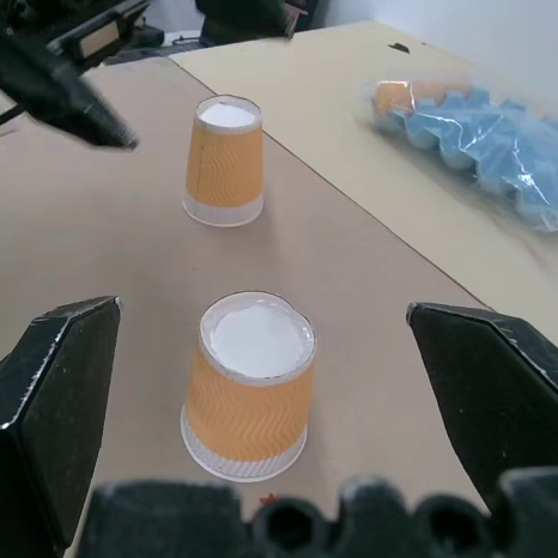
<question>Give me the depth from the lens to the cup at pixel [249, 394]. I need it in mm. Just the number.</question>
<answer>206</answer>
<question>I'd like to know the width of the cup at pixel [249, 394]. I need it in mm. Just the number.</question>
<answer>58</answer>
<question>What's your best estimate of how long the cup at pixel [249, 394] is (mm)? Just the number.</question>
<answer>100</answer>
